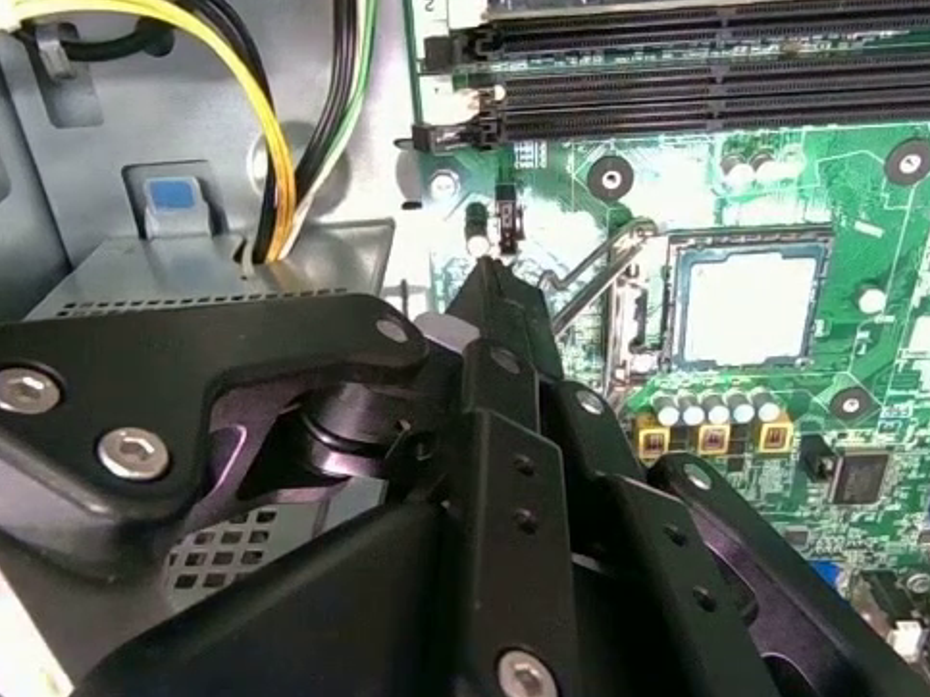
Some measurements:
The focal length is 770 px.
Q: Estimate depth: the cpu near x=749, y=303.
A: Approximately 20.9 cm.
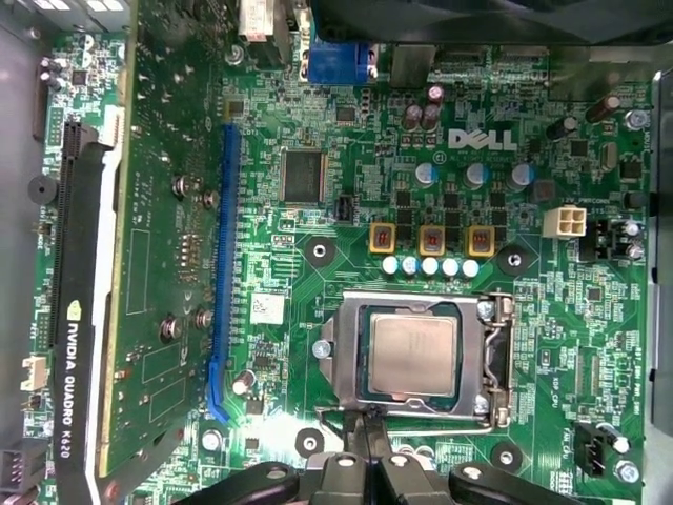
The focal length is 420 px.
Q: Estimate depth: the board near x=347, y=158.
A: Approximately 16.6 cm.
